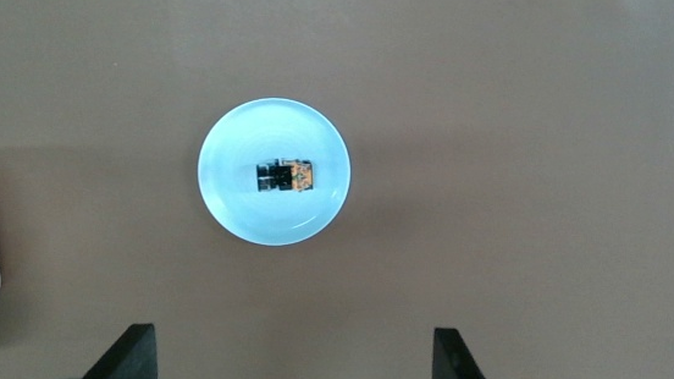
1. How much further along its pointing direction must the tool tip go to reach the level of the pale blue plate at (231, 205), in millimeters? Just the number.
433
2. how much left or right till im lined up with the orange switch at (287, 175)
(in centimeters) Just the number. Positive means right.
-4
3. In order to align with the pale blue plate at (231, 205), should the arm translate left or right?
left
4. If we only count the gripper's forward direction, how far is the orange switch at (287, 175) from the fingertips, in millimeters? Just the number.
415
